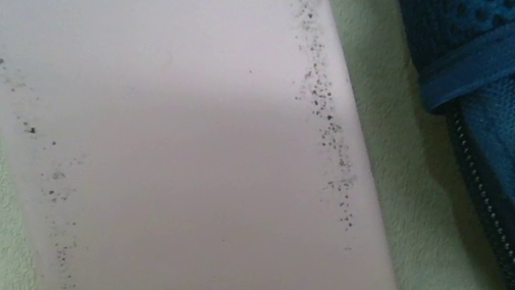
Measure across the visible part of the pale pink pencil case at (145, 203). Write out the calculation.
Real size ≈ 6.4 cm
Endpoints: (26, 231), (366, 152)
Size in the image = √((366 − 26)² + (231 − 152)²) = 349 px
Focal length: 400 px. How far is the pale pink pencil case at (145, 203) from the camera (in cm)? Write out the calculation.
Depth = focal length × real size ÷ size in the image = 400 × 6.4 ÷ 349 = 7.3 cm
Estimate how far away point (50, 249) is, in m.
0.072
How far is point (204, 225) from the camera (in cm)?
7.4
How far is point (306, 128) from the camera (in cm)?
7.4
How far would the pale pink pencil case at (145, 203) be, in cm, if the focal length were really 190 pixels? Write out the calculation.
Depth = focal length × real size ÷ size in the image = 190 × 6.4 ÷ 349 = 3.5 cm
